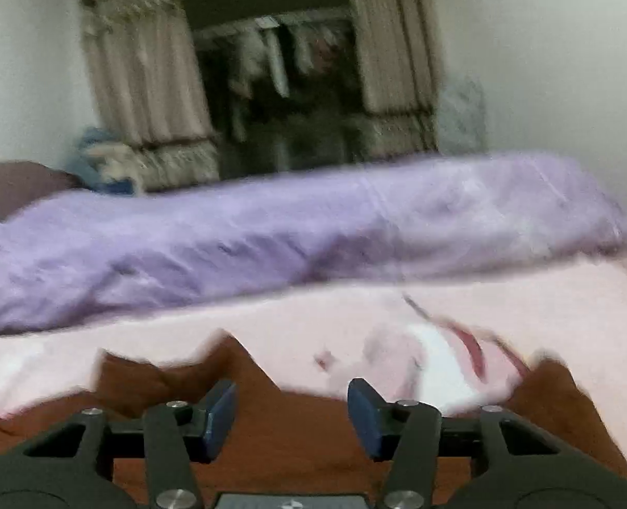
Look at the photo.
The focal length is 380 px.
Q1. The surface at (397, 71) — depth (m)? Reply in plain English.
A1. 2.35 metres.

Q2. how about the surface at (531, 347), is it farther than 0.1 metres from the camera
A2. yes

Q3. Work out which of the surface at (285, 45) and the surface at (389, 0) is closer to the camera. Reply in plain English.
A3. Pretty sure it's the surface at (389, 0).

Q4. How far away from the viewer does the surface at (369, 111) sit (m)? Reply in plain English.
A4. It's about 2.45 metres away.

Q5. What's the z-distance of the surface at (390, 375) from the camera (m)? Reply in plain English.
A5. Around 0.34 metres.

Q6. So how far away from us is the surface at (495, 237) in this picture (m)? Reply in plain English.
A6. 0.54 metres or so.

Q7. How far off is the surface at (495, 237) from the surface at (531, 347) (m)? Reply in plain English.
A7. Just about 0.23 metres.

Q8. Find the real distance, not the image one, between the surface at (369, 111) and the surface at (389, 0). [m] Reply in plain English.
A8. They're about 0.85 metres apart.

